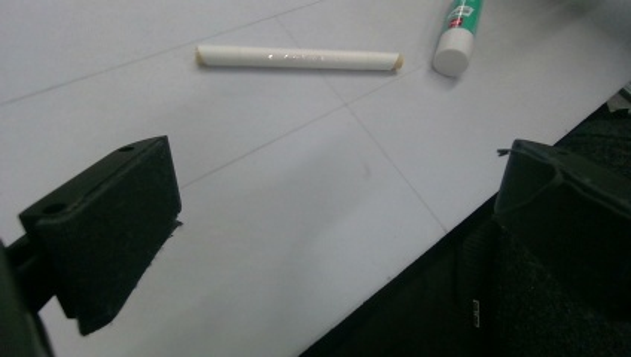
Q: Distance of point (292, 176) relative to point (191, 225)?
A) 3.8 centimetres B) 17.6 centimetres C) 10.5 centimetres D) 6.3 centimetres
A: D) 6.3 centimetres
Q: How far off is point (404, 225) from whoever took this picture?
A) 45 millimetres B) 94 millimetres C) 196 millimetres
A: C) 196 millimetres
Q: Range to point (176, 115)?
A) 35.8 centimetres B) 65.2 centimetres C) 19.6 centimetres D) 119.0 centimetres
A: C) 19.6 centimetres
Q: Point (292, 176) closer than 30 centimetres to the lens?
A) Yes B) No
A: A) Yes
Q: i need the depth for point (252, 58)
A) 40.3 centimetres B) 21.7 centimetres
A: B) 21.7 centimetres
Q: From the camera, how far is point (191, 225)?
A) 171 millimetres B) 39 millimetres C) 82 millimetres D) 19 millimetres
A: A) 171 millimetres
